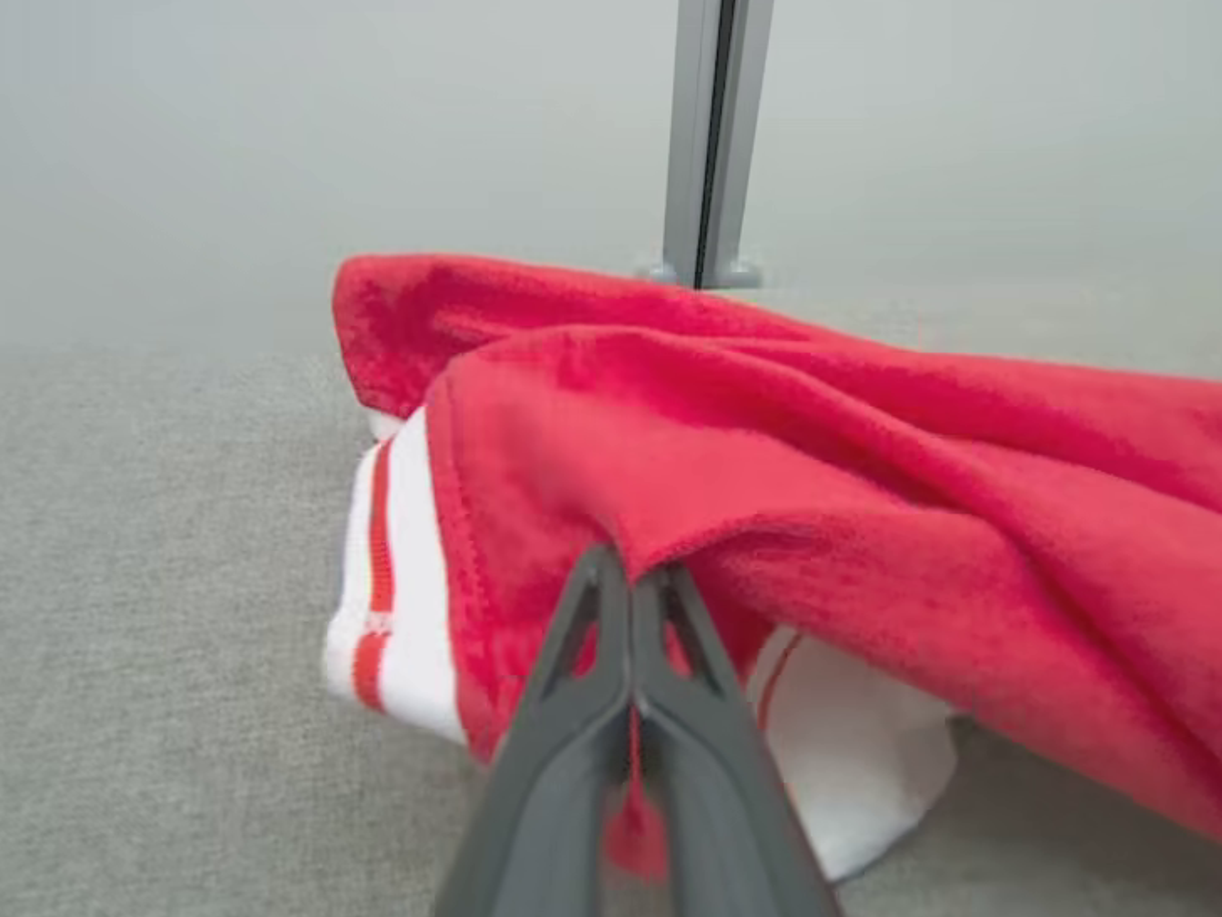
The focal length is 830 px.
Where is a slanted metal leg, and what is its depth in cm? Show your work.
Pixel: (705, 190)
Opposite edges: (675, 73), (760, 80)
Size in pixels = √((760 - 675)² + (80 - 73)²) = 85 px
Real size ≈ 6.4 cm
Distance = focal length × real size / size in pixels = 830 × 6.4 / 85 = 62.5 cm
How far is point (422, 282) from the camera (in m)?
0.198
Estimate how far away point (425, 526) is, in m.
0.137
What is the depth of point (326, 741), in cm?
16.8
